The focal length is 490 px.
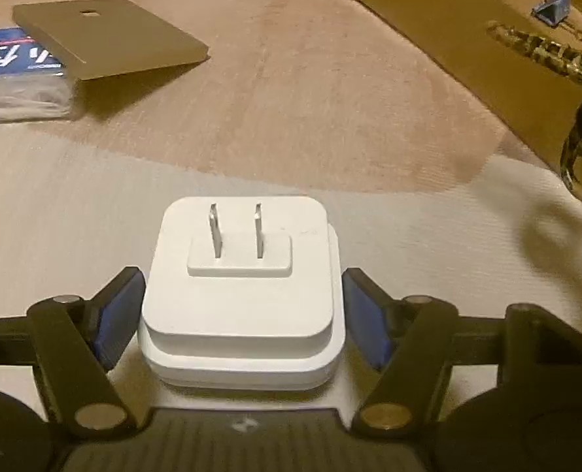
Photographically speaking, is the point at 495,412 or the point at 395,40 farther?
the point at 395,40

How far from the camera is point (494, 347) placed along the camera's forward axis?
0.301 ft

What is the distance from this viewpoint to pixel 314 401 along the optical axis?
0.534ft

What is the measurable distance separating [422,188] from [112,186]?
0.145 metres

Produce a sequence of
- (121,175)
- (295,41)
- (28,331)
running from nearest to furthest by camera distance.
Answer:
(28,331)
(121,175)
(295,41)

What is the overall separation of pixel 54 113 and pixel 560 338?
24.3 cm

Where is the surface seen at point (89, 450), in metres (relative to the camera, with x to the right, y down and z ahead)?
(-0.025, 0.029, 0.056)

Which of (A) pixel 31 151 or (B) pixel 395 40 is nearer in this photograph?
(A) pixel 31 151

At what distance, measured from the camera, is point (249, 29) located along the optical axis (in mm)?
289

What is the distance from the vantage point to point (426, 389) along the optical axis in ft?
0.237

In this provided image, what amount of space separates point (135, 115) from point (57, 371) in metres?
0.191

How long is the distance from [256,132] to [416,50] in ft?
0.430

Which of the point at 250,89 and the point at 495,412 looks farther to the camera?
the point at 250,89

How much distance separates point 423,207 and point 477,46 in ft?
0.349

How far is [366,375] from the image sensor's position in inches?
6.70

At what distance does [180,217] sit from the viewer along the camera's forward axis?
0.493 ft

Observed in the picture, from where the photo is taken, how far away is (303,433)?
63 mm

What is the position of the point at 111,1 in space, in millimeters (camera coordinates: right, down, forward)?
(-115, -150, 273)

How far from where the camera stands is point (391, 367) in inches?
3.12

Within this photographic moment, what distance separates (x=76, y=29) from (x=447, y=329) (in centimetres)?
23.4

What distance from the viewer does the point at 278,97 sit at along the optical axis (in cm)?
25.3

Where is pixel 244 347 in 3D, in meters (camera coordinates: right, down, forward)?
(-0.012, 0.030, 0.128)

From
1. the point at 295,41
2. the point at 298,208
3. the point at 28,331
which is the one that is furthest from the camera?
the point at 295,41
